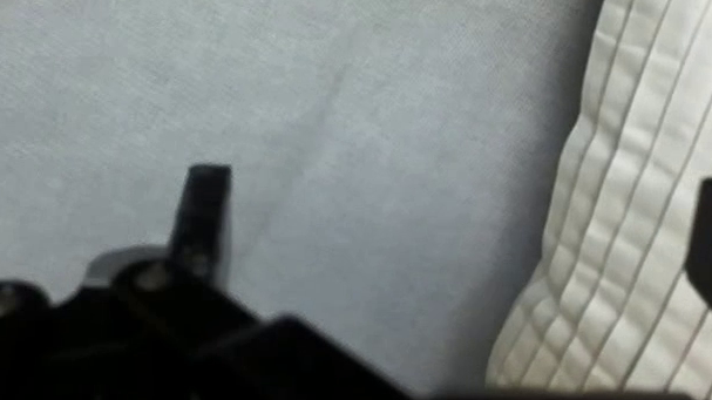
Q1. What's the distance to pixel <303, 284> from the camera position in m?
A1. 0.454

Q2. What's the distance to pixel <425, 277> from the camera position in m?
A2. 0.455

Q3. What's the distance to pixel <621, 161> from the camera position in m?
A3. 0.330

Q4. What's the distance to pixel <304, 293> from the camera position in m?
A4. 0.458

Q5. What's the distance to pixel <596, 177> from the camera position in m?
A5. 0.340

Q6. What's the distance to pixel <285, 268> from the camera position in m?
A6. 0.447

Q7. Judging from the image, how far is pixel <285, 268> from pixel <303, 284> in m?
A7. 0.014

